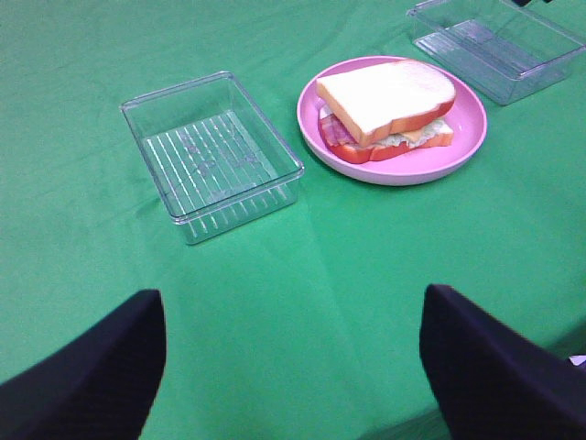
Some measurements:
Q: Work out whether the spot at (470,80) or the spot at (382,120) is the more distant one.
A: the spot at (470,80)
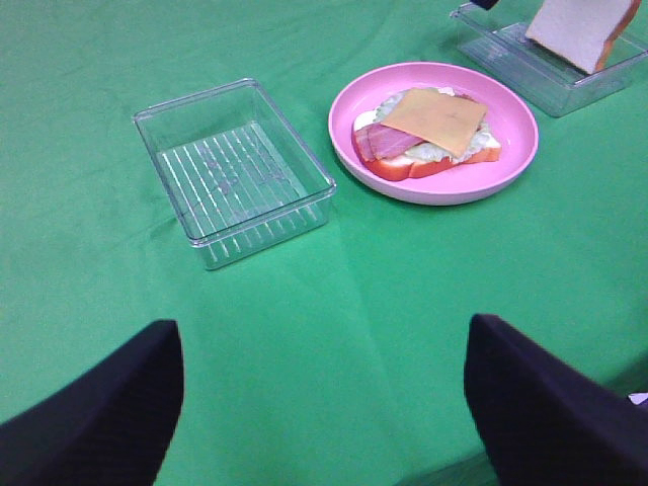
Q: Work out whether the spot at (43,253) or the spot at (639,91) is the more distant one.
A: the spot at (639,91)
